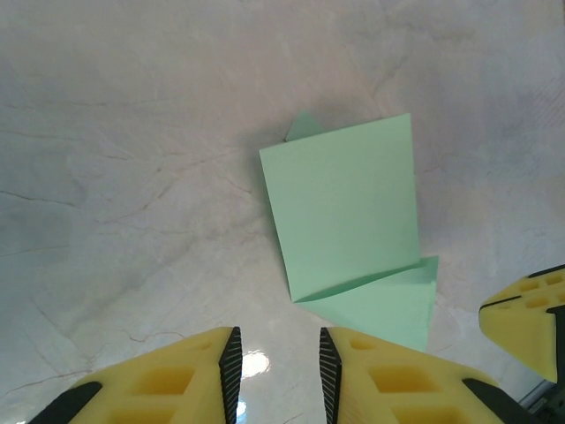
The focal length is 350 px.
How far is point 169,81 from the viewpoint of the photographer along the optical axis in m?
0.166

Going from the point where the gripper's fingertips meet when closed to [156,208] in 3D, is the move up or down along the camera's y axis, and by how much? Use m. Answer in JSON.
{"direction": "up", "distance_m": 0.038}

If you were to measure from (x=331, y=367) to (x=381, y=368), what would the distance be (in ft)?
0.044

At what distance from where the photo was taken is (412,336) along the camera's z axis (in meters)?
0.247

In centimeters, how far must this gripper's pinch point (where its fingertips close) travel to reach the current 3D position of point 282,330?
10.8

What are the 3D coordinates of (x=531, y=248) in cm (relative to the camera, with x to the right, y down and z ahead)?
(30.6, 4.3, 41.3)

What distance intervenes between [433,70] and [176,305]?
0.292 meters

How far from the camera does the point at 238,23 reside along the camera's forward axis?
0.190 meters

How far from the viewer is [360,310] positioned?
22.6 cm

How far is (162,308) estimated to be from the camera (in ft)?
0.518

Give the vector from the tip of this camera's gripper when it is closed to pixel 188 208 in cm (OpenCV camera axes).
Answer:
(-4.4, -3.8, 7.5)

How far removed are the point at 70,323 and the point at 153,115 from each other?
0.096 metres

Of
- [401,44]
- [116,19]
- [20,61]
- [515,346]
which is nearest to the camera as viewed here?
[20,61]

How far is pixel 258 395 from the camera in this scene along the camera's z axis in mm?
184

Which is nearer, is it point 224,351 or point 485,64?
point 224,351

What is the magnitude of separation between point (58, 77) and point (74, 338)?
0.105 metres

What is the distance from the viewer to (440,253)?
0.971 feet

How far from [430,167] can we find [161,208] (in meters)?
0.230

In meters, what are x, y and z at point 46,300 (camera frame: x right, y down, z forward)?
(-0.089, 0.034, 0.132)

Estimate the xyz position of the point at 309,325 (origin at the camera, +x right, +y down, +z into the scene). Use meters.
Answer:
(0.019, 0.067, 0.207)

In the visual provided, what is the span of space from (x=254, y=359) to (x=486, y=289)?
270mm

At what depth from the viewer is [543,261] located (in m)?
0.433

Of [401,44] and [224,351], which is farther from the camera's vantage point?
[401,44]

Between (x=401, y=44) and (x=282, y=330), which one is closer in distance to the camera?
(x=282, y=330)

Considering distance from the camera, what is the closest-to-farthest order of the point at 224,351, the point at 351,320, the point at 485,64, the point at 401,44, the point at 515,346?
the point at 224,351 < the point at 515,346 < the point at 351,320 < the point at 401,44 < the point at 485,64

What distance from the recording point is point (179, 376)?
0.228 ft

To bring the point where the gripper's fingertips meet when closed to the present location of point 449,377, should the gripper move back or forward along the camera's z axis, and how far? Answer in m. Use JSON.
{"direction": "back", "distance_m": 0.031}
